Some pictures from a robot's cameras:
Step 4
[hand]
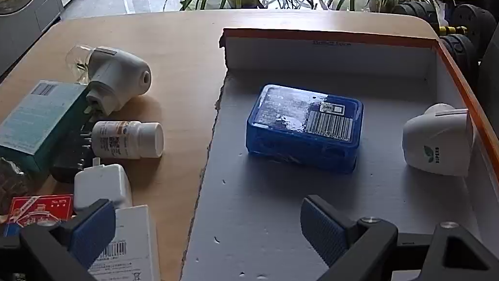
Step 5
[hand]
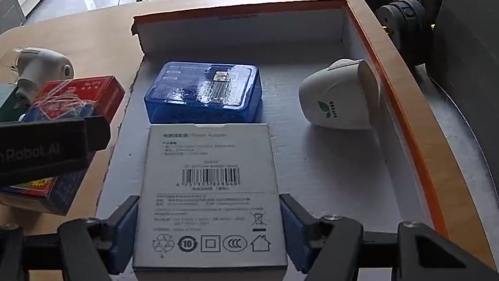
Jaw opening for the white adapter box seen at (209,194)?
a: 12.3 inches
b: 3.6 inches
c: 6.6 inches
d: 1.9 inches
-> d
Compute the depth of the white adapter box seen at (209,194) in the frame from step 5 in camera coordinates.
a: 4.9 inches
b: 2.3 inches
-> a
